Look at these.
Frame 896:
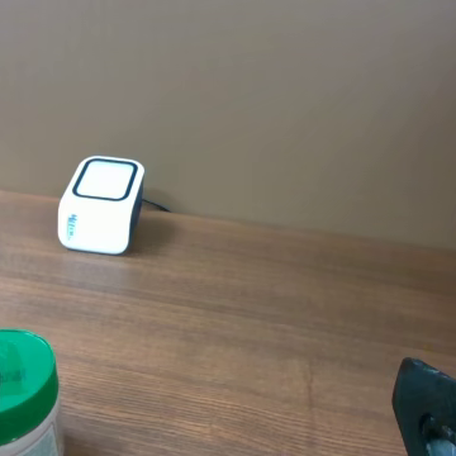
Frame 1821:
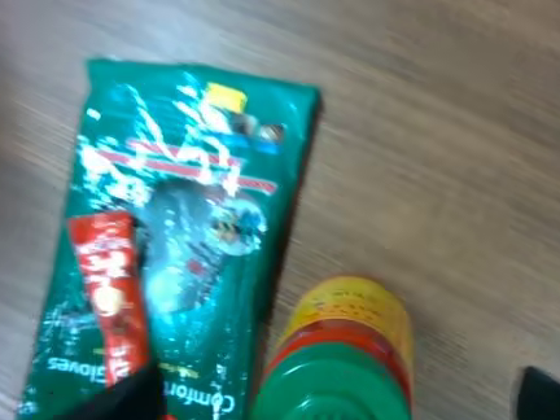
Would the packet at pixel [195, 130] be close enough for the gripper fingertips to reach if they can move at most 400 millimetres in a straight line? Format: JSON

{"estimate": true}

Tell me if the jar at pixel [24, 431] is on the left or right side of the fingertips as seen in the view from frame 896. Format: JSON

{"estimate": "left"}

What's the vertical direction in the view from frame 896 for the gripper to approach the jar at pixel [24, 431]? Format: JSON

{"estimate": "down"}

